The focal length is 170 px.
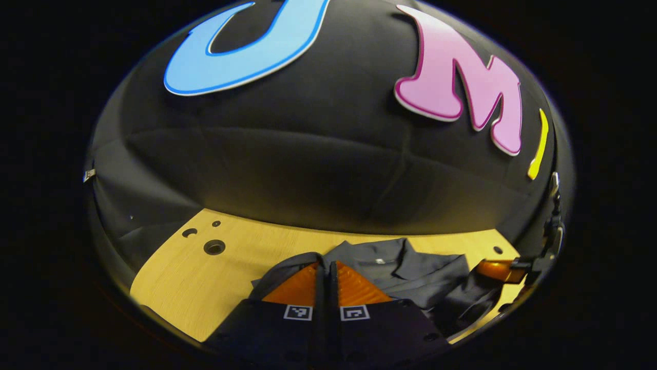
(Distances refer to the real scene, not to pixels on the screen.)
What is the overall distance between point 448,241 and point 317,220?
0.360 m

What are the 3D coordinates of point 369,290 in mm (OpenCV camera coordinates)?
(27, 77, 88)

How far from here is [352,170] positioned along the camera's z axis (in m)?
0.234

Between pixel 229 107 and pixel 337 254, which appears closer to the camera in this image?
pixel 229 107

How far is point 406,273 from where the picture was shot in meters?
0.251

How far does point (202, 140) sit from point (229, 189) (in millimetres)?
123

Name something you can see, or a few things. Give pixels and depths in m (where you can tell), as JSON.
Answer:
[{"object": "yellow wooden table", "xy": [205, 288]}, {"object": "dark grey collared garment", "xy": [405, 272], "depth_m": 0.251}]

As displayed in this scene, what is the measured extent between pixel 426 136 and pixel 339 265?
20.9 centimetres

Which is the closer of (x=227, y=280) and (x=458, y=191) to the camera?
(x=227, y=280)

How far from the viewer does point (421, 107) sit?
161 mm

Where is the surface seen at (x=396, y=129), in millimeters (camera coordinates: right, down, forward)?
(88, -87, 187)

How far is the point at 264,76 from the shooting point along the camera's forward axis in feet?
0.474

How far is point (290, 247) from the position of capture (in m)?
0.318

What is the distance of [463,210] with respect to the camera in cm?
27.8

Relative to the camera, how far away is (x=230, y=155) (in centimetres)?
22.8

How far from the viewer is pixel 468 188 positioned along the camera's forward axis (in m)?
0.236

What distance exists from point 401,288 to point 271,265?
0.251m
